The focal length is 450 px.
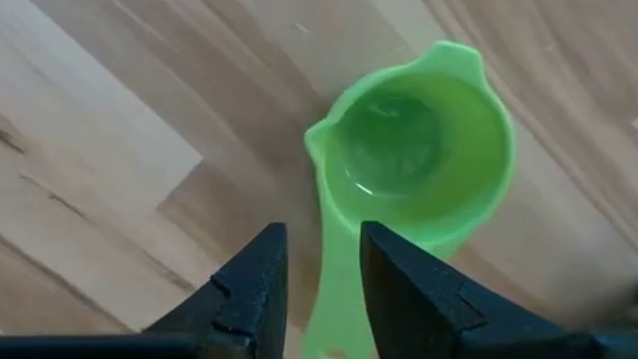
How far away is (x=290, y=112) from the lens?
178mm

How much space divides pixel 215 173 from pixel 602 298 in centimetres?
18.8

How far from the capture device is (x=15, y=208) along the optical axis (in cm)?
18.3

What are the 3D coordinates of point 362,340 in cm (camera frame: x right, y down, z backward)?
(1.7, 6.5, -18.5)

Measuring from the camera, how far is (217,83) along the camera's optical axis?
0.563ft

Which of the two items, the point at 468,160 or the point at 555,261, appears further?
the point at 555,261

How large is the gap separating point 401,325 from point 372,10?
0.404 ft

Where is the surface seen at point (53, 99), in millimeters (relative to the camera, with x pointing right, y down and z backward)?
(-105, -32, -168)

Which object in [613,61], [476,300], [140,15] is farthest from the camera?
[613,61]

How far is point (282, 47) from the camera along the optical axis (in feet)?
0.553

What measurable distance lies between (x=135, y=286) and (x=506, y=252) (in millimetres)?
168

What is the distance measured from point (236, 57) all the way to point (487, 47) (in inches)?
3.79

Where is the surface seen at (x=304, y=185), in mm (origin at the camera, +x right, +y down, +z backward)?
(-6, 2, -189)

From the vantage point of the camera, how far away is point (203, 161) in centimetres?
18.2

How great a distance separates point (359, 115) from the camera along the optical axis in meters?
0.176

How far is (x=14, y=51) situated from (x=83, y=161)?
0.049 m

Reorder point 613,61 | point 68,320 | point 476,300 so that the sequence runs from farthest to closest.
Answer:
point 68,320, point 613,61, point 476,300

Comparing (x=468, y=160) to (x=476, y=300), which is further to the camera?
(x=468, y=160)

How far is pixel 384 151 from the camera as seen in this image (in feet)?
0.599

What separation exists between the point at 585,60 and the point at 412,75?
0.083m

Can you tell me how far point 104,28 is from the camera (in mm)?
161

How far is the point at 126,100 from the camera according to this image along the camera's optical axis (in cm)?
17.1

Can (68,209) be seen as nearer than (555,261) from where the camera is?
Yes
